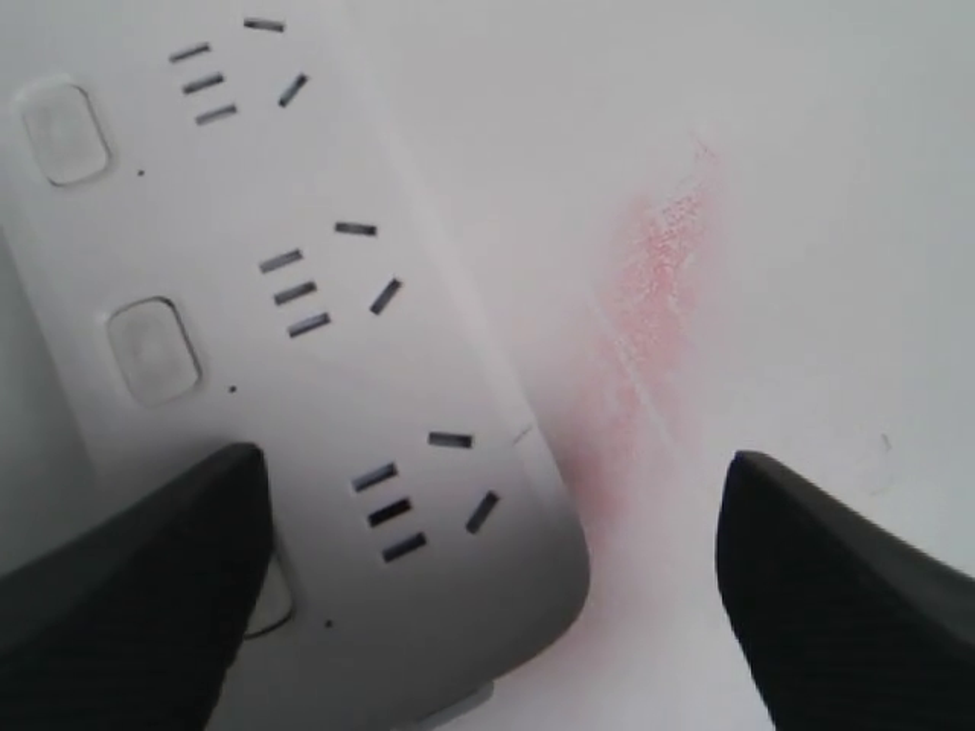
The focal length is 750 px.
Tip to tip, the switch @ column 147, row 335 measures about 17 millimeters.
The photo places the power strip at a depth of 131 millimeters.
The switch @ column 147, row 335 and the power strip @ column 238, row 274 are 18 millimeters apart.
